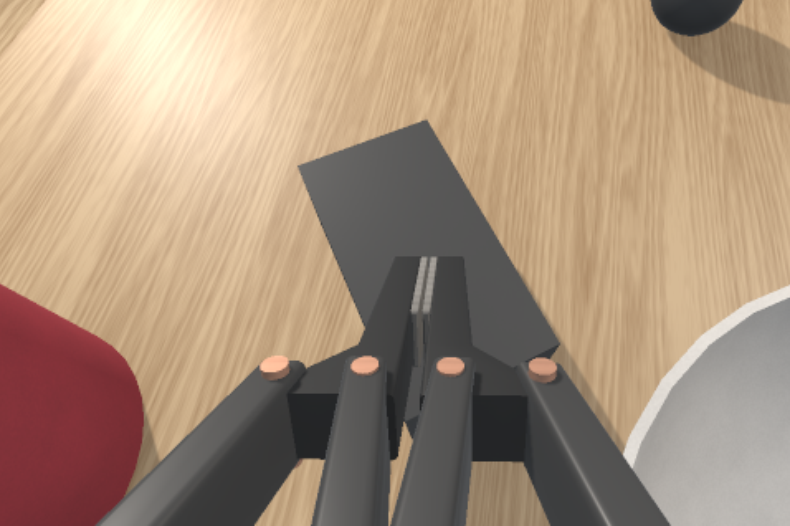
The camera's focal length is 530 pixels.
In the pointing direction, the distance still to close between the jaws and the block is 3.9 cm.
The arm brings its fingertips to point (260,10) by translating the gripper 9.8 cm to the left, 6.4 cm up and 17.0 cm forward.
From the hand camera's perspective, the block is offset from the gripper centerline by 0.2 cm up.
